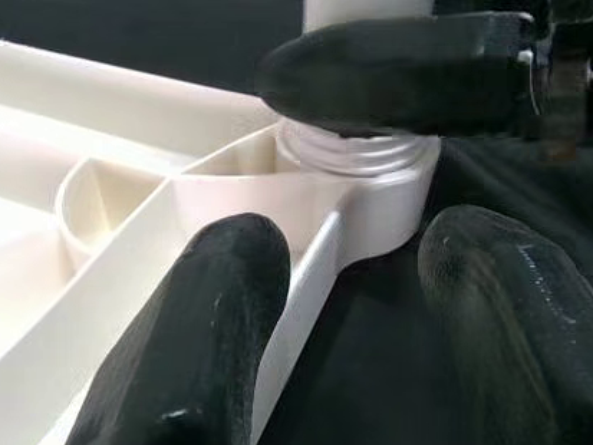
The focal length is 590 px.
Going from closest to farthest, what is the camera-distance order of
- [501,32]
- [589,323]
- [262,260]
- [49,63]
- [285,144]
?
[589,323]
[262,260]
[501,32]
[285,144]
[49,63]

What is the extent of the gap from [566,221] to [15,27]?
0.270 m

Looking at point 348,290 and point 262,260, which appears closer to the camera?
point 262,260

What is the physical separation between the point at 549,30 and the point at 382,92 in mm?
43

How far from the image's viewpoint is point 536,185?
0.225 metres

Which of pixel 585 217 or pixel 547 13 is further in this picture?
pixel 585 217

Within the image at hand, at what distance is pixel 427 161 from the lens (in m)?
0.176

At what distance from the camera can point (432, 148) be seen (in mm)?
179

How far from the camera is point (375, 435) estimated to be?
0.496ft

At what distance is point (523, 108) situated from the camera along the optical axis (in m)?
0.135

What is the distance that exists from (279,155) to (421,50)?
0.200 feet

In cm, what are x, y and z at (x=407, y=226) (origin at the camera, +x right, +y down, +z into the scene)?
(3.5, 0.1, 18.8)

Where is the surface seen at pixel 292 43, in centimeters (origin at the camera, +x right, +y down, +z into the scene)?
(-0.1, -4.8, 15.8)

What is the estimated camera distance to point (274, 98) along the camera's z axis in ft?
0.533

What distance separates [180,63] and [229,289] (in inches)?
8.75

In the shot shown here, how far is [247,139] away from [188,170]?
2.3cm

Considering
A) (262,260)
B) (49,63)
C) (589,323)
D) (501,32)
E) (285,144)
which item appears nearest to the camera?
(589,323)

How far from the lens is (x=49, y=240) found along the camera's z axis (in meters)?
0.166

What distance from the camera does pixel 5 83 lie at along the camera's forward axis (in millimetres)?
235

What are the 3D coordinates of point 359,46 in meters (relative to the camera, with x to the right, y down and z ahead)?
(0.015, -0.043, 0.142)

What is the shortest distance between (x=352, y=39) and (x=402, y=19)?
0.013 m

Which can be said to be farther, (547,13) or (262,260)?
(547,13)

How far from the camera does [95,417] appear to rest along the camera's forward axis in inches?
2.41
